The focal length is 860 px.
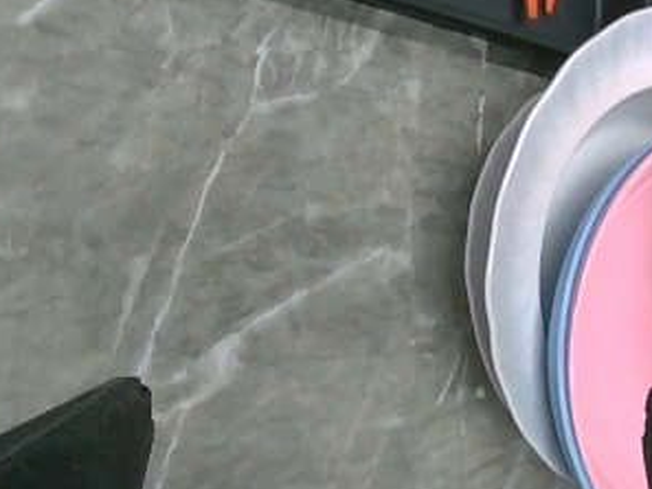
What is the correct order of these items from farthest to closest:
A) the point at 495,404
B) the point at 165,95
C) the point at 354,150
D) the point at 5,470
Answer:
1. the point at 495,404
2. the point at 354,150
3. the point at 165,95
4. the point at 5,470

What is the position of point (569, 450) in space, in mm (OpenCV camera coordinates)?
(90, 77, 307)

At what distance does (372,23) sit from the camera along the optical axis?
0.366 metres

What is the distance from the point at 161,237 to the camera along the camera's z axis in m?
0.312

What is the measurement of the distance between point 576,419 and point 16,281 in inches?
7.82

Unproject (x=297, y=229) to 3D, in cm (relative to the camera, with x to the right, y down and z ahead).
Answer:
(-1.0, -0.6, 33.9)

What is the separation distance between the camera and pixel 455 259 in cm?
37.5

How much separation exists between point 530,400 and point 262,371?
10.2cm

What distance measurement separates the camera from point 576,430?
306mm

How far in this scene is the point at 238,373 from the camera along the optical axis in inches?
12.62

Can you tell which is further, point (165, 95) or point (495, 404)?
point (495, 404)

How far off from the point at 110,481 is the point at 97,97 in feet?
0.647

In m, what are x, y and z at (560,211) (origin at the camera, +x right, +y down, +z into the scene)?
(0.095, -0.013, 0.342)

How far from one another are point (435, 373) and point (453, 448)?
34 mm

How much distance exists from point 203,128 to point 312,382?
104 mm

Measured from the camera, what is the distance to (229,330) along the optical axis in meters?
0.320

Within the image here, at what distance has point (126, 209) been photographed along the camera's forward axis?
12.08 inches

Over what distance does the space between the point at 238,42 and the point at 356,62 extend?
0.052m

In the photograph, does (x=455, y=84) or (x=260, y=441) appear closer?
(x=260, y=441)

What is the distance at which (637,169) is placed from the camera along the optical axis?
31.2 cm

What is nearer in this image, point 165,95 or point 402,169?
point 165,95

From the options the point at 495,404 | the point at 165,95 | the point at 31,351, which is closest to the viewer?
the point at 31,351

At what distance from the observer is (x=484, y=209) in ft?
1.056
